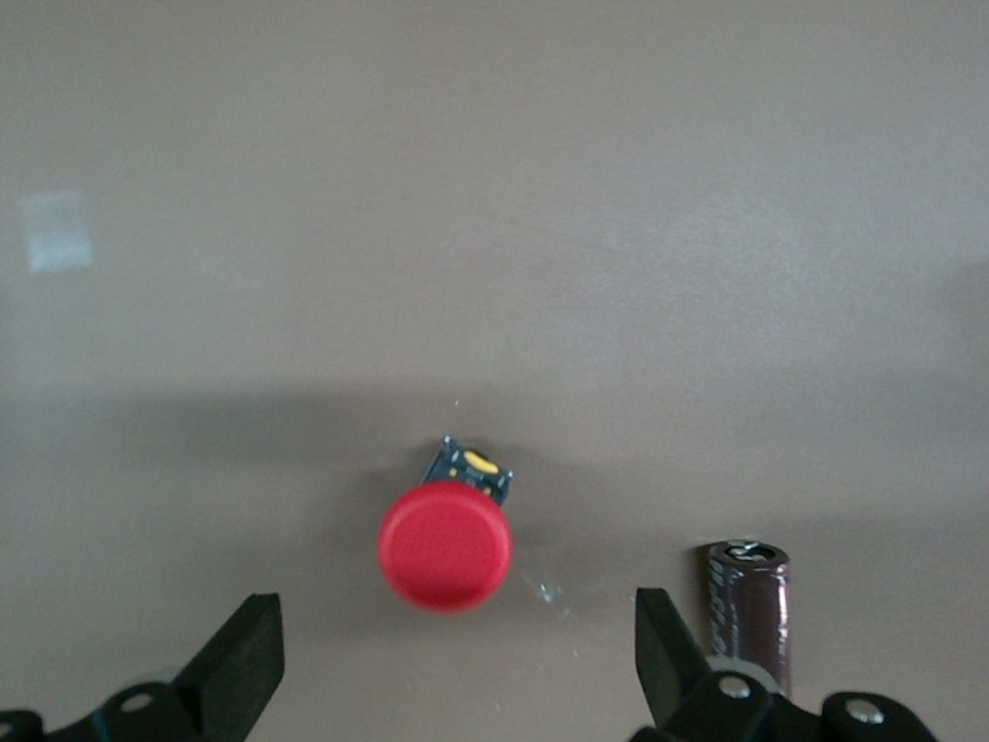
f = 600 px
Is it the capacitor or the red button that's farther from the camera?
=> the capacitor
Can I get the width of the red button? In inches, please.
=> 1.5 inches
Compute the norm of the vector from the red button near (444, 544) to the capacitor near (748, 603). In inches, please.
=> 5.2 inches
